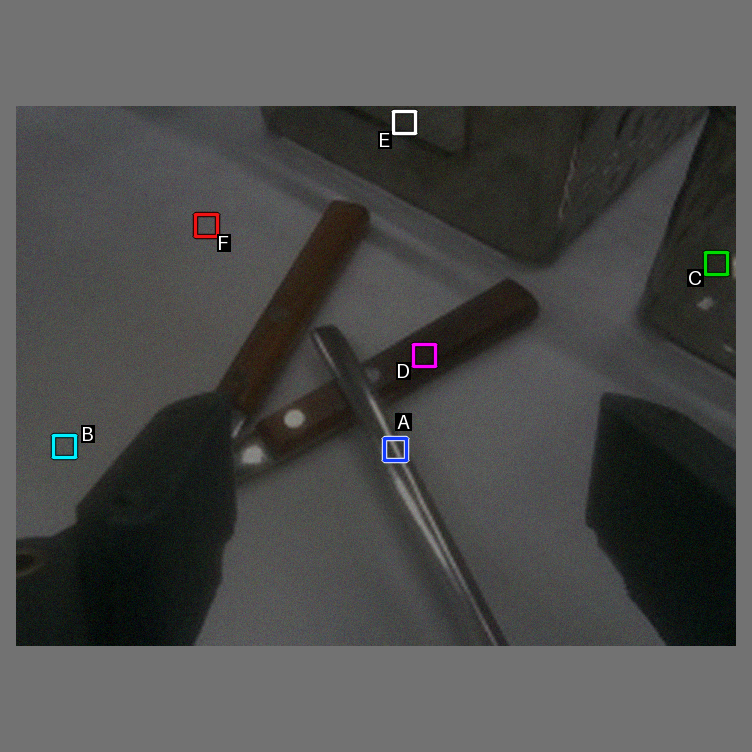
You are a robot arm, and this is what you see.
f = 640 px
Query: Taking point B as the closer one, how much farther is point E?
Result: 3.9 centimeters
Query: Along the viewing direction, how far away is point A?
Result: 18.4 centimeters
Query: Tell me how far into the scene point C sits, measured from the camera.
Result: 17.7 centimeters
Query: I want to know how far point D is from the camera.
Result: 19.9 centimeters
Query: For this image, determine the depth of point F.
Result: 25.6 centimeters
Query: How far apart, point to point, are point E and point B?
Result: 16.3 centimeters
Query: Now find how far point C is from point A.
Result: 10.1 centimeters
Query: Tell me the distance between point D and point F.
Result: 11.4 centimeters
